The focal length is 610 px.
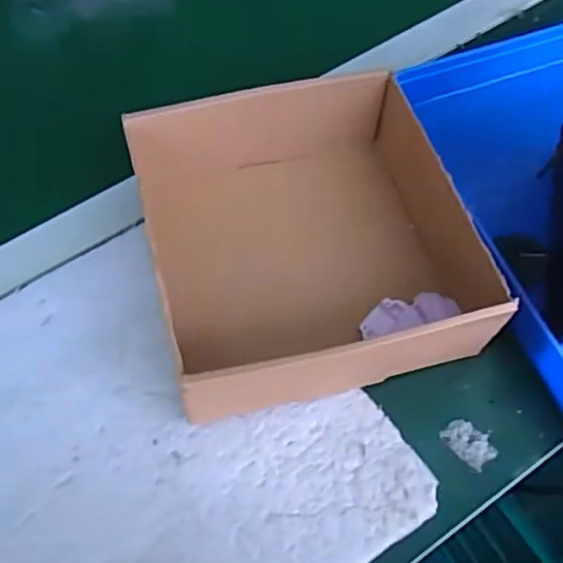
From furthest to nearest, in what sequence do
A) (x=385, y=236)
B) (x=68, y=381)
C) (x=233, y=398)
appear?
(x=385, y=236), (x=68, y=381), (x=233, y=398)

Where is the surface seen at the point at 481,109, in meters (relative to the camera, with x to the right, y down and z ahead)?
(0.151, -0.130, 0.468)

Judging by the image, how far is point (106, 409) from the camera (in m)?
0.38

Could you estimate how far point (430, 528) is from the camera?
34.8cm

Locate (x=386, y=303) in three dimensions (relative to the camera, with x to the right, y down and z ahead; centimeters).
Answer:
(7.0, 1.5, 40.9)

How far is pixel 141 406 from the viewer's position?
15.06 inches

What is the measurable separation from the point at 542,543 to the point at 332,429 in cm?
42.8

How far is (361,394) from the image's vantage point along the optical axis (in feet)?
1.26

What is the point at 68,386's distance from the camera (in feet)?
1.27

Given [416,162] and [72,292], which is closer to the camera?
[72,292]

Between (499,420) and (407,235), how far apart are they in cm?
14.4

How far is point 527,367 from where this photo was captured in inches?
15.75

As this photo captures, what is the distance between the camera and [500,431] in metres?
0.38

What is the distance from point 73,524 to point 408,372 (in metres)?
0.22

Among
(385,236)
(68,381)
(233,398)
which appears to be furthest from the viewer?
(385,236)

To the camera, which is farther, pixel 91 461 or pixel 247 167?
pixel 247 167

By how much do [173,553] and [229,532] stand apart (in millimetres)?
33

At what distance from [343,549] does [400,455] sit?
6.4 cm

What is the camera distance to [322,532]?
0.34 m

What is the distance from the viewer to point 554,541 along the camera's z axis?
2.134 feet

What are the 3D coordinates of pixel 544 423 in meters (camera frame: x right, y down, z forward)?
(0.164, 0.089, 0.382)

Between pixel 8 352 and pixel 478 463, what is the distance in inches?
12.07

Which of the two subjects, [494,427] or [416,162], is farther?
[416,162]
